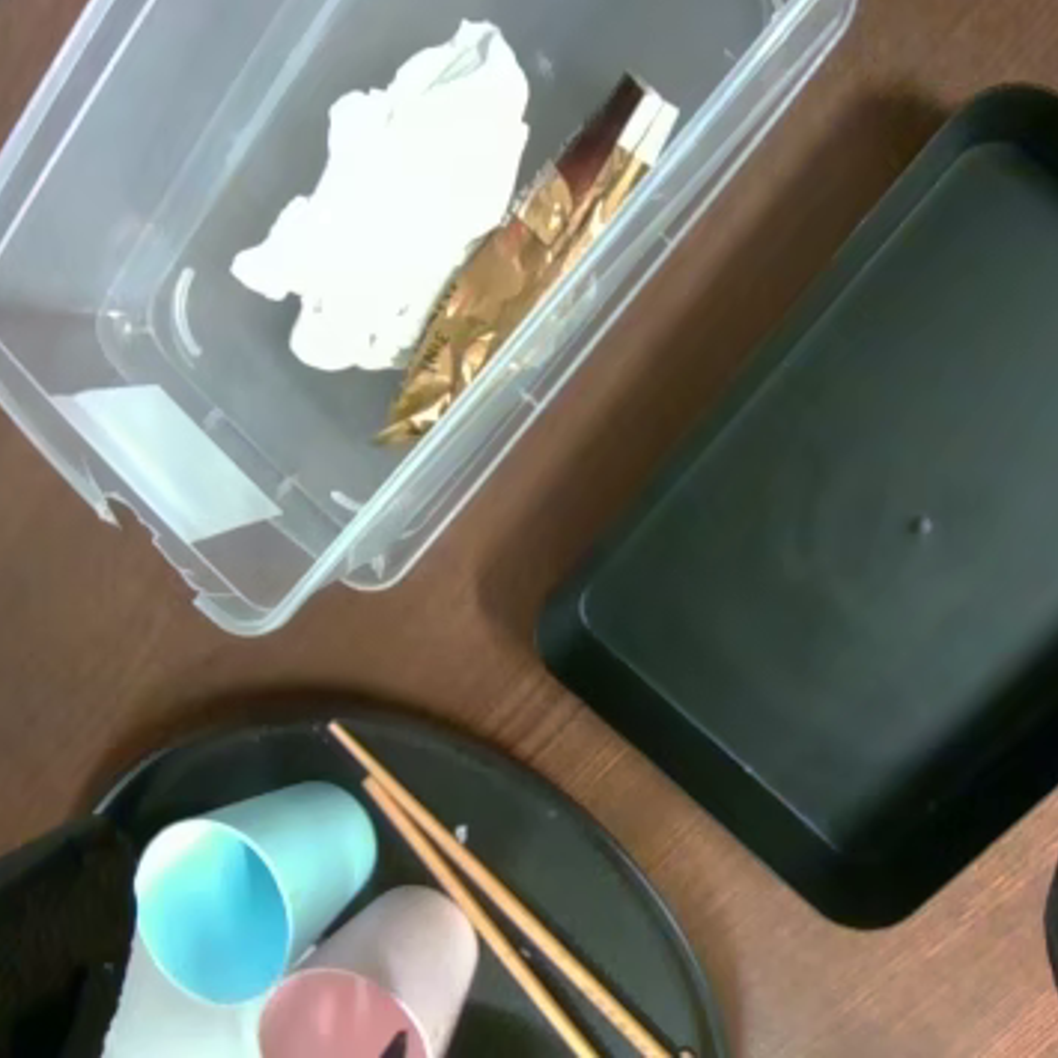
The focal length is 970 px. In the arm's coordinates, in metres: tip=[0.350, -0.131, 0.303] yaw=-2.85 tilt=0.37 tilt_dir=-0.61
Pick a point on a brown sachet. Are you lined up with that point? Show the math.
Brown sachet: at (570, 204)
Where the gripper would land: (770, 502)
Offset right in the picture ≈ -0.075 m
Offset up in the picture ≈ 0.114 m
Picture right, in the arm's axes = (cos(yaw), sin(yaw)) = (cos(-2.85), sin(-2.85)) = (-0.958, -0.287)
Picture up, in the arm's axes = (-sin(yaw), cos(yaw)) = (0.287, -0.958)
Move = offset right * picture right + offset up * picture up = -0.075 * (-0.958, -0.287) + 0.114 * (0.287, -0.958) = (0.105, -0.088) m
Goal = tip + move = (0.350, -0.131) + (0.105, -0.088) = (0.455, -0.219) m
Length of the move = sqrt(0.105^2 + (-0.088)^2) = 0.137 m
Lined up (within 0.02 m)? 0.137 >= 0.02, so no
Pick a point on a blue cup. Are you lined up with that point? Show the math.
Blue cup: at (230, 910)
Where the gripper would land: (770, 502)
Offset right in the picture ≈ -0.221 m
Offset up in the picture ≈ -0.179 m
Picture right, in the arm's axes = (cos(yaw), sin(yaw)) = (cos(-2.85), sin(-2.85)) = (-0.958, -0.287)
Picture up, in the arm's axes = (-sin(yaw), cos(yaw)) = (0.287, -0.958)
Move = offset right * picture right + offset up * picture up = -0.221 * (-0.958, -0.287) + (-0.179) * (0.287, -0.958) = (0.160, 0.235) m
Goal = tip + move = (0.350, -0.131) + (0.160, 0.235) = (0.510, 0.104) m
Length of the move = sqrt(0.160^2 + 0.235^2) = 0.284 m
Lined up (within 0.02 m)? 0.284 >= 0.02, so no
